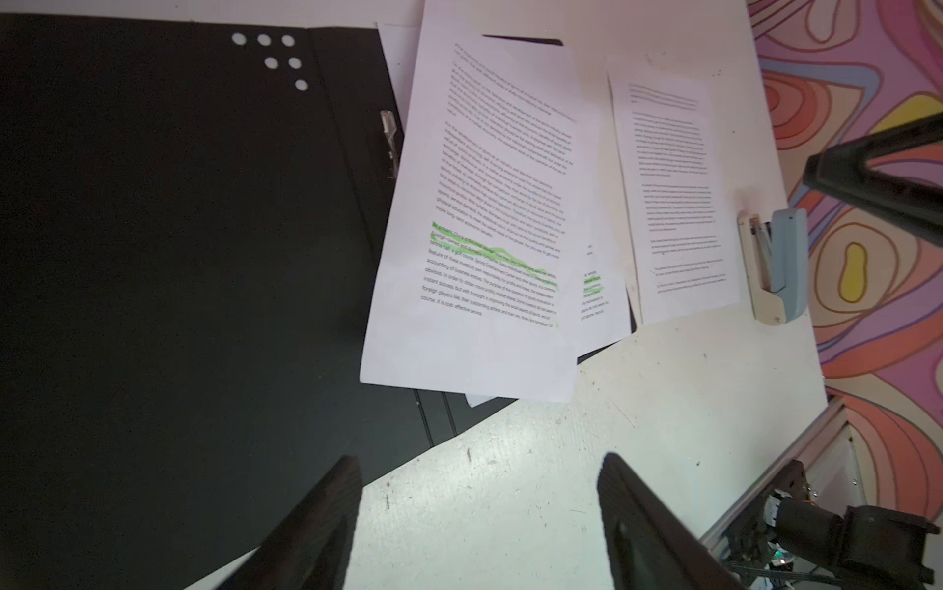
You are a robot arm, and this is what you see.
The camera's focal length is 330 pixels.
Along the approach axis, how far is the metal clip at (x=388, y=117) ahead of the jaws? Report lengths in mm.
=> 231
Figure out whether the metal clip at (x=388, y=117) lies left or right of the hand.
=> left
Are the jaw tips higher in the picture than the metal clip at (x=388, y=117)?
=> no
